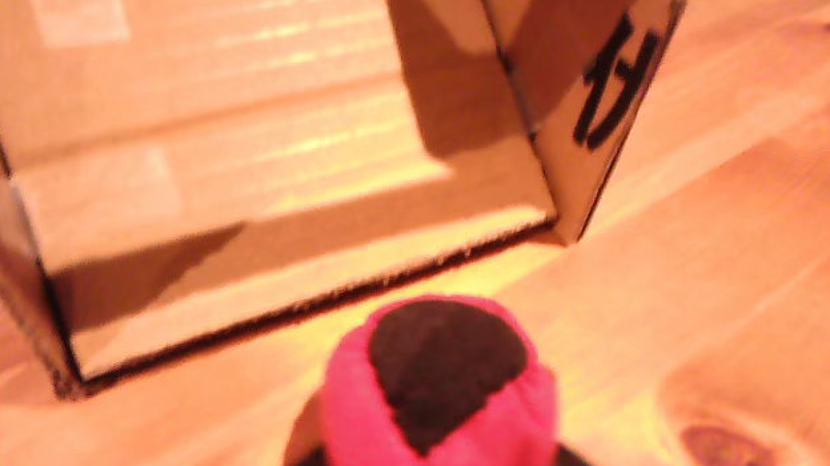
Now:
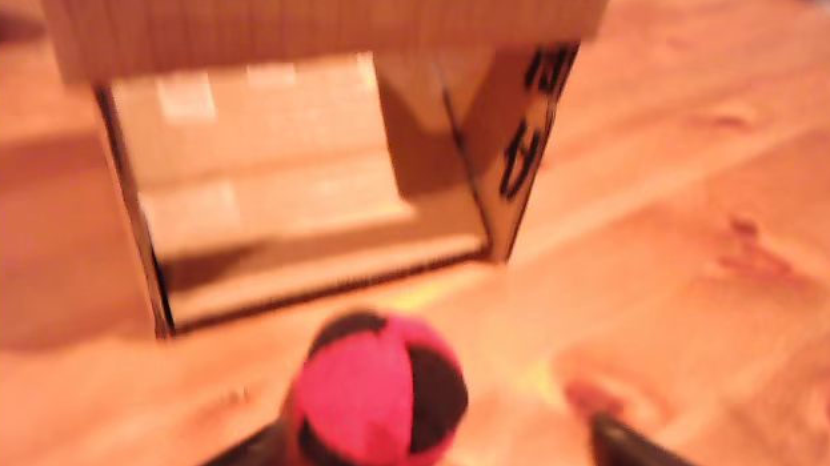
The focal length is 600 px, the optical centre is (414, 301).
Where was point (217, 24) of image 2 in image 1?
out of view
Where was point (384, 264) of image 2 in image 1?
[405, 256]
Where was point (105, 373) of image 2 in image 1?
out of view
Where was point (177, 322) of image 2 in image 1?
[89, 375]
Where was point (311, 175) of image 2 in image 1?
[288, 124]
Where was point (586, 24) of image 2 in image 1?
out of view
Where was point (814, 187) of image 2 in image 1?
out of view
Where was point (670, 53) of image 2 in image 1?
out of view
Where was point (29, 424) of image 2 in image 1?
out of view
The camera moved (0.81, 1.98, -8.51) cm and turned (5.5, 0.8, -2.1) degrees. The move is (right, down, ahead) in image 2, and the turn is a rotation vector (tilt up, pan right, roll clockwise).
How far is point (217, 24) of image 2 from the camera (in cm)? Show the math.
Same point in image 1: out of view, so can't triangulate
Depth ≈ 14.1 cm
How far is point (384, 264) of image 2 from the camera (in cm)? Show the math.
Same point in image 1: (405, 256)
Lens distortion: small
Corrected for the turn = (405, 256) rotated by (-5.5, -0.8, 2.1) degrees = (397, 313)
Parallax in y = 313 − 264 = 49 px
Pixels from centre = 313 − 301 = 12 px
Depth = (focal length × move down − pixels from centre × move ahead) ÷ parallax = (600 × 1.98 − 12 × (-8.51)) ÷ 49 = (1188 − (-102.12)) ÷ 49 = 1290.12 ÷ 49 = 26.3 cm
